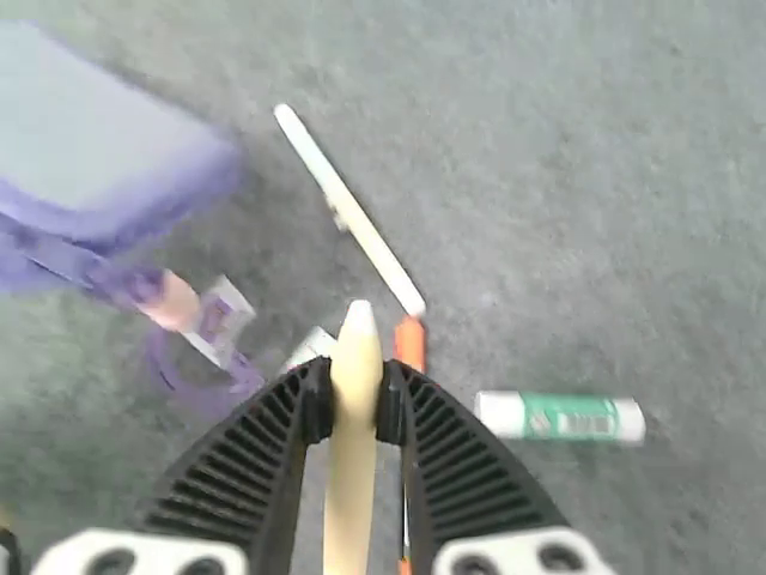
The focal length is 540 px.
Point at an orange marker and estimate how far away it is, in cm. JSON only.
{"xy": [409, 340], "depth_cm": 28.5}
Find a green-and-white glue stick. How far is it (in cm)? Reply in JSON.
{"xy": [561, 417], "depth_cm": 26.8}
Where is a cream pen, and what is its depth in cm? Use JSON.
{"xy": [356, 340], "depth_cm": 12.6}
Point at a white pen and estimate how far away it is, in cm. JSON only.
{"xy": [348, 221], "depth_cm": 30.8}
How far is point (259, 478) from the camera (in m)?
0.090
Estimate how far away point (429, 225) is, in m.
0.315
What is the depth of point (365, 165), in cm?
32.4
